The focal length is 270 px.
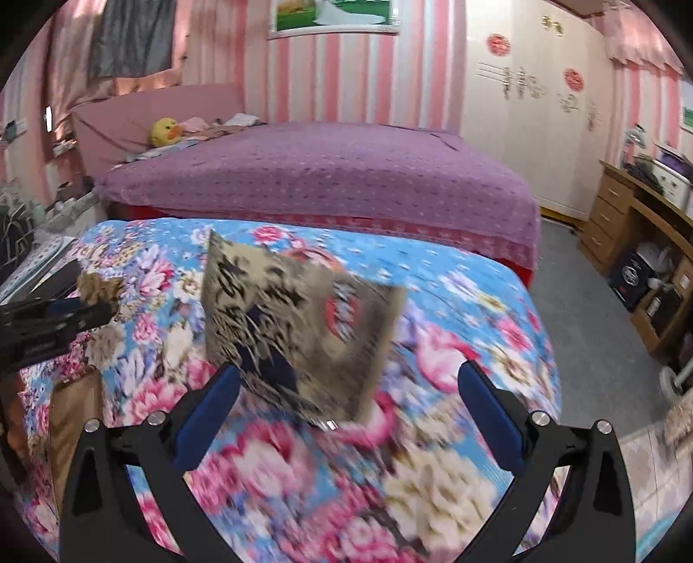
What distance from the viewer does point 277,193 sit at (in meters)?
0.826

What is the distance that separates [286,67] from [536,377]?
3.060 meters

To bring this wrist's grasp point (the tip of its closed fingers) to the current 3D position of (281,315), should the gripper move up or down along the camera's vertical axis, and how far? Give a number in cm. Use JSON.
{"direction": "up", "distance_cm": 2.1}

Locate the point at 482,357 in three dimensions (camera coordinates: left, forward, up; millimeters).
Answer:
(-101, 176, -54)

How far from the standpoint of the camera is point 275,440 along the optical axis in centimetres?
13.5

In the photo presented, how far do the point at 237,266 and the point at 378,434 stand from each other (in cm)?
12.2

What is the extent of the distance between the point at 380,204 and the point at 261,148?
575 millimetres

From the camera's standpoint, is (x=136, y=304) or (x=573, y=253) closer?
(x=136, y=304)

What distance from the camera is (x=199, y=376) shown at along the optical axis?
0.164m

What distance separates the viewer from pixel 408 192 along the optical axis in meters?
0.757

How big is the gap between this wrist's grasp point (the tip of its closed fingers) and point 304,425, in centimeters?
5.7

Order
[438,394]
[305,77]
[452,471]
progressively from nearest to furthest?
[452,471] → [438,394] → [305,77]

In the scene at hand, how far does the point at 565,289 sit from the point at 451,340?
1.421 m

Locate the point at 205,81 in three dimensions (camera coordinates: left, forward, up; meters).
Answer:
(1.387, 1.767, 1.993)

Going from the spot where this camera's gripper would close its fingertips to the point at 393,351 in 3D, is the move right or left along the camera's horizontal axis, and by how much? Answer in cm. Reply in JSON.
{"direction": "right", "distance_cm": 3.2}

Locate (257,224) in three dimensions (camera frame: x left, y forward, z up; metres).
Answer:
(0.109, 0.309, 0.073)

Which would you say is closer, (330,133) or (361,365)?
(361,365)

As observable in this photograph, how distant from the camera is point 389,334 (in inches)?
4.70

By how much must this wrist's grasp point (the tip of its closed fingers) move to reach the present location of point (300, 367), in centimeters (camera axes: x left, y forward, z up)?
(2.5, 0.4, -0.7)

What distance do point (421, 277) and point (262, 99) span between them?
3002 mm

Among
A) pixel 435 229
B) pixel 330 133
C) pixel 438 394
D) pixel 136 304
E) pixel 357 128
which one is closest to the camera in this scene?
pixel 438 394

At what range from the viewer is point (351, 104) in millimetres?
2220

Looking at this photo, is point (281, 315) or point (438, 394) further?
point (438, 394)

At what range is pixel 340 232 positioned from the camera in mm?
301

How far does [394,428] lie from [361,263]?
0.526 ft

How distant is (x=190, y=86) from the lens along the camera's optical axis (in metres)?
1.553

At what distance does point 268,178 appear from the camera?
0.803m
